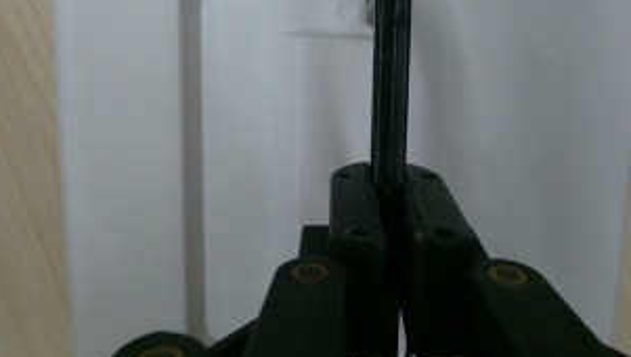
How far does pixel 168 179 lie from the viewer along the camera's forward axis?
179 mm

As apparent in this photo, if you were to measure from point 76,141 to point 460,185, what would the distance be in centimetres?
14.9

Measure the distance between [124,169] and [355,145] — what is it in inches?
3.51

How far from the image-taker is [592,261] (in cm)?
18.2

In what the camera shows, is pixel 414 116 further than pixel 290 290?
Yes

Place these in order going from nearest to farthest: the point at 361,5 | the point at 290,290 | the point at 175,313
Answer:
the point at 290,290
the point at 361,5
the point at 175,313

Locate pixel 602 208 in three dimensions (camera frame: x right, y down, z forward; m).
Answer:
(0.116, 0.012, 0.178)

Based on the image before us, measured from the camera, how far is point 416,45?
0.17m

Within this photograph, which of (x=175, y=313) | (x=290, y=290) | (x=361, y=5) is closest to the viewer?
(x=290, y=290)

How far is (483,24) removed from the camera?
0.544ft

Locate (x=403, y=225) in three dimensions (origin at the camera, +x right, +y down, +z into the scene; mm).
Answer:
(18, 10, 92)

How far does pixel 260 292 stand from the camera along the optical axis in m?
0.19

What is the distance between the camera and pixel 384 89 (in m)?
0.09

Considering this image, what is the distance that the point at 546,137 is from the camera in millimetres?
173

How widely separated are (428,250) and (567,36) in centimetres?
13.5

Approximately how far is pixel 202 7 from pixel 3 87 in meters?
0.08

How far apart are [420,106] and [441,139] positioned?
1.5cm

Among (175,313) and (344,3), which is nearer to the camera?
(344,3)

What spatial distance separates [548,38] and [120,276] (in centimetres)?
19.0

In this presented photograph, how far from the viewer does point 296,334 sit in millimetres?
60

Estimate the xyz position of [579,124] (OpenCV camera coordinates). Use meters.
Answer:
(0.103, -0.021, 0.172)

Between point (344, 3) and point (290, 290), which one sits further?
point (344, 3)

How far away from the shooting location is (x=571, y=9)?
0.16m
